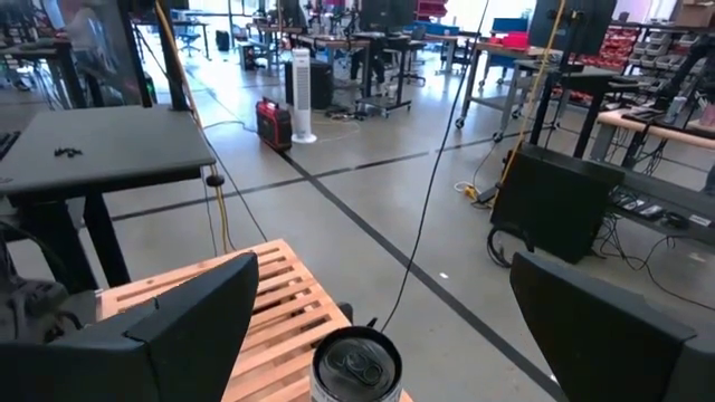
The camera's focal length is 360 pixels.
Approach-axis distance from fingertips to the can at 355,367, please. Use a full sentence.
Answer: The approach-axis offset between the TCP and the can at 355,367 is 0.071 m.
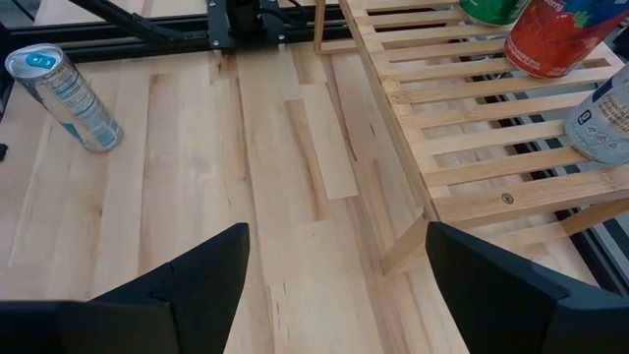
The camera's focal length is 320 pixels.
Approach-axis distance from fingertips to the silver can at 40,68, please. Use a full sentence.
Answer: The approach-axis offset between the TCP and the silver can at 40,68 is 0.239 m.
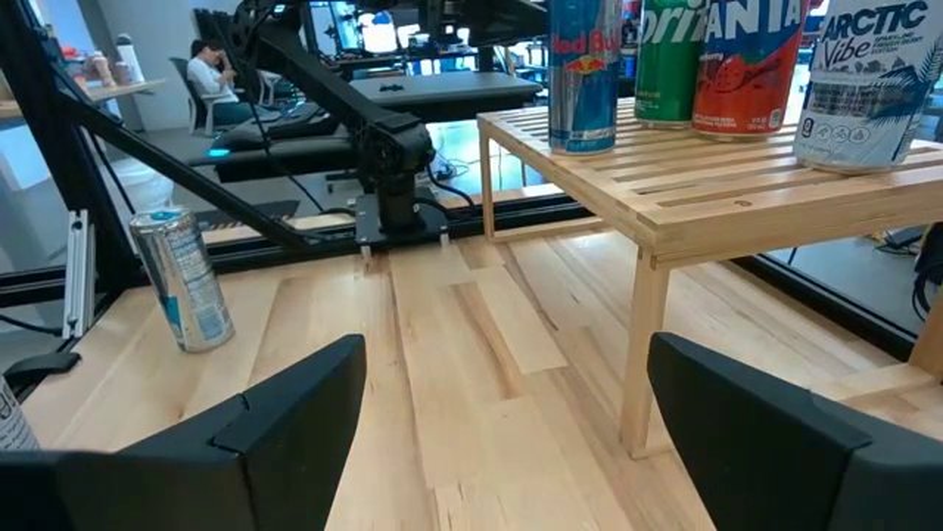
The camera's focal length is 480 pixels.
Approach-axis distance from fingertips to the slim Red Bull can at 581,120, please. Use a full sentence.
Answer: The approach-axis offset between the TCP and the slim Red Bull can at 581,120 is 0.273 m.
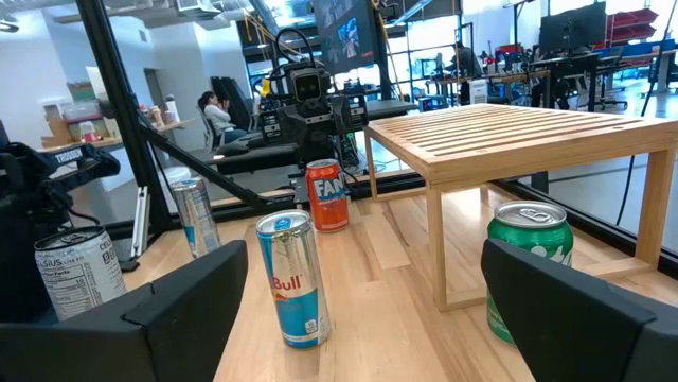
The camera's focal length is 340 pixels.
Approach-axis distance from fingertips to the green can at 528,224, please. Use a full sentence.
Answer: The approach-axis offset between the TCP and the green can at 528,224 is 0.147 m.
